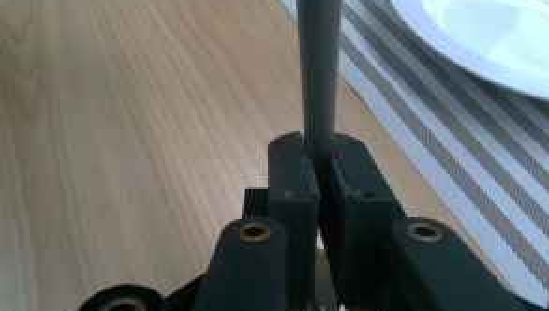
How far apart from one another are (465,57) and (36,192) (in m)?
0.261

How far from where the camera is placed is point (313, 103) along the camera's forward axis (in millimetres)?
80

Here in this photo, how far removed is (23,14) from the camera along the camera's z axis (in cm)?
31.2

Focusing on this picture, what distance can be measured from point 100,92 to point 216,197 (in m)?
0.113

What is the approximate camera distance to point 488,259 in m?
0.206

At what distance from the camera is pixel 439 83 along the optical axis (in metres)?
0.279

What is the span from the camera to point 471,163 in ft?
0.786

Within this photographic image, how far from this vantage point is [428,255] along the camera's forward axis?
0.066 metres

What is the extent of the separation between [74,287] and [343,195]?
16.6 cm

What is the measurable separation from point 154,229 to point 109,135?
2.82 inches

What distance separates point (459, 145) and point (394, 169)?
0.156 feet

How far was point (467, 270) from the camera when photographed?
0.062 metres

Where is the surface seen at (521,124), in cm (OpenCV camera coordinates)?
(15.9, -2.0, 25.9)

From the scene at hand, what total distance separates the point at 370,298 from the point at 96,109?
0.747 ft

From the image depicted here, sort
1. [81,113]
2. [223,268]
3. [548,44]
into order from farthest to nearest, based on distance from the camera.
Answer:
[548,44], [81,113], [223,268]

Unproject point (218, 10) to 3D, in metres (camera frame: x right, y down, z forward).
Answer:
(-0.045, -0.116, 0.321)

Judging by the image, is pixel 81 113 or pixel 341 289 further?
pixel 81 113

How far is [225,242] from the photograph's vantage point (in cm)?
6.8

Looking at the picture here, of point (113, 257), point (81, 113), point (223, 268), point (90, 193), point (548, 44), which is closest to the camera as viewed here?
point (223, 268)

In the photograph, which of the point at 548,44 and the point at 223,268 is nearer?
the point at 223,268

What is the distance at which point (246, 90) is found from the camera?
0.270 meters

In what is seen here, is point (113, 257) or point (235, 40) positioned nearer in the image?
point (113, 257)

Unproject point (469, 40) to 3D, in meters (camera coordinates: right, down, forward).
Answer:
(0.145, -0.086, 0.299)
